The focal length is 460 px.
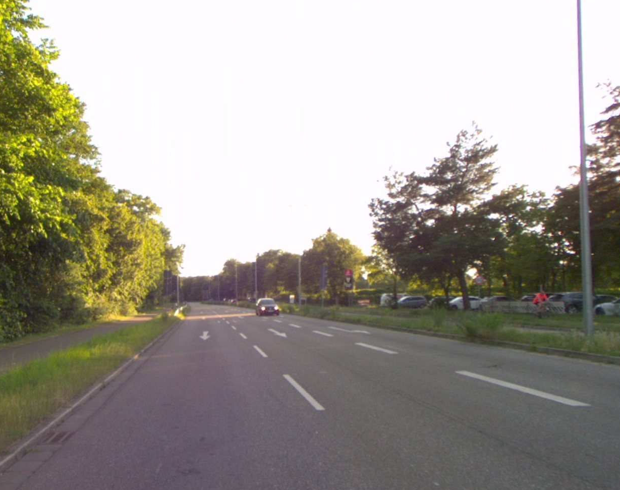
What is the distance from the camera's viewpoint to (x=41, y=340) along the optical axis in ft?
51.7

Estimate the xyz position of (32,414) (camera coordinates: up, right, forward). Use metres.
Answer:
(-2.23, -3.70, 5.31)

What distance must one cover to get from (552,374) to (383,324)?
12519 millimetres

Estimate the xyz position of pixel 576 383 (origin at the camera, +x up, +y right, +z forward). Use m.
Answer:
(-2.47, 4.49, 8.83)

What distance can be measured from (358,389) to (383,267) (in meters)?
48.4

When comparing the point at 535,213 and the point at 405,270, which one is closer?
the point at 405,270

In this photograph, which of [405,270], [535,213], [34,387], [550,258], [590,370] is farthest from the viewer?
[535,213]

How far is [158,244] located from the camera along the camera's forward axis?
60597 mm

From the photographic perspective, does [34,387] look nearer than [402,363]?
Yes

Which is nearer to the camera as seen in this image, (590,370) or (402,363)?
(590,370)

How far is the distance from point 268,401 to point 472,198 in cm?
3545

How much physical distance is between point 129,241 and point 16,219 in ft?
72.3

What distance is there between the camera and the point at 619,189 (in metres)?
47.9

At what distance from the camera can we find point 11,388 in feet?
20.6

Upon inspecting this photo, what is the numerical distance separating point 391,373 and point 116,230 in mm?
30197

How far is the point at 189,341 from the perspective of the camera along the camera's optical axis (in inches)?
685

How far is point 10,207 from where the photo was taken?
11.0m

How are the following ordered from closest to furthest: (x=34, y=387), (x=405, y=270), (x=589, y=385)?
(x=34, y=387)
(x=589, y=385)
(x=405, y=270)

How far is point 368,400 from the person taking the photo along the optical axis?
7.37 m

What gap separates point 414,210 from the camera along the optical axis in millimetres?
44038

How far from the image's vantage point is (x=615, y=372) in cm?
1015

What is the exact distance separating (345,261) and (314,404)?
72554 millimetres

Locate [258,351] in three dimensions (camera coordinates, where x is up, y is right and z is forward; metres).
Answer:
(-3.32, -1.67, 13.95)
